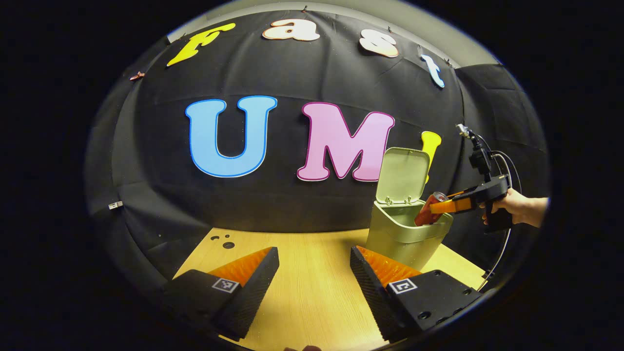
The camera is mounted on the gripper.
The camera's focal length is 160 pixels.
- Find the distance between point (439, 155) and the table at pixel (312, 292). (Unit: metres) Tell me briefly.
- The direct distance between point (439, 155) and the table at pixel (312, 292) works out to 0.904m.
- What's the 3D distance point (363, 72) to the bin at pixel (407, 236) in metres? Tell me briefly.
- Point (363, 72) and the bin at pixel (407, 236) are 0.621m apart.
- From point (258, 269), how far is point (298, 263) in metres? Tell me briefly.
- The distance of point (258, 269) from point (298, 263) is about 0.466m.
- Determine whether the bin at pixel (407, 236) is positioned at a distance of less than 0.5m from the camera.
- yes
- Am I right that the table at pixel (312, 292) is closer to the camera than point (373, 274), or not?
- no
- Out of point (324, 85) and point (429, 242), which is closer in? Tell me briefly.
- Between point (324, 85) and point (429, 242), the one that comes first in depth is point (429, 242).
